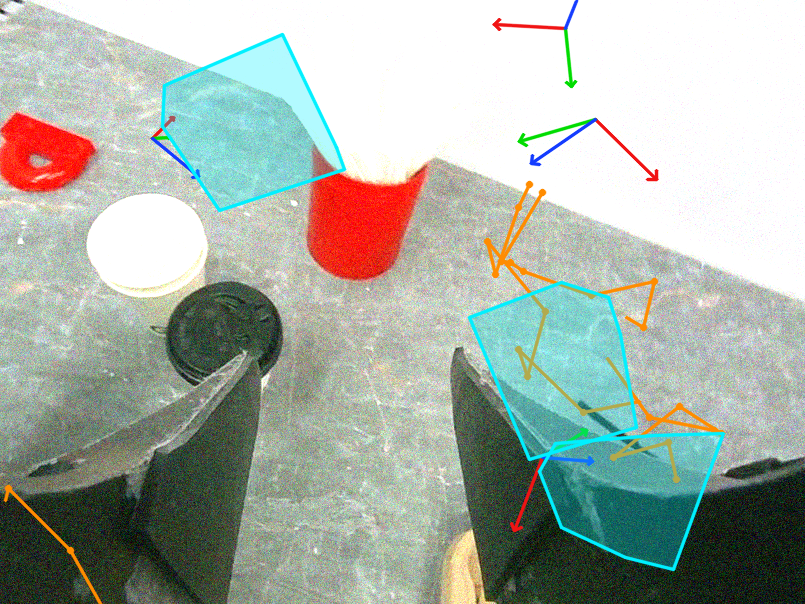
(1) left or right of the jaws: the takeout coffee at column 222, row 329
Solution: Left
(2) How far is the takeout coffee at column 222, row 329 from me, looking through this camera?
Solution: 416 millimetres
